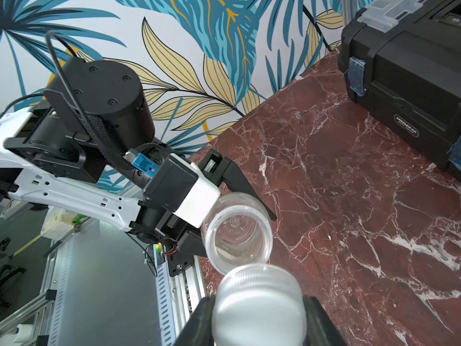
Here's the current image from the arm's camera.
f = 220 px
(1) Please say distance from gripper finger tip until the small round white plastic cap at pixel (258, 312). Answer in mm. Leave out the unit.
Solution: 16
